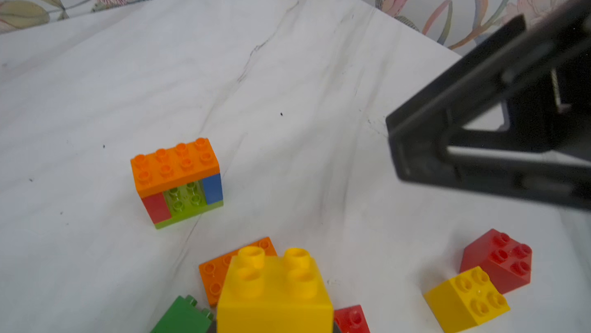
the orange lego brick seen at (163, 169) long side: 6.2 centimeters
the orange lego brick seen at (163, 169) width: 3.3 centimeters
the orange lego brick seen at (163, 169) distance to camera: 21.4 centimeters
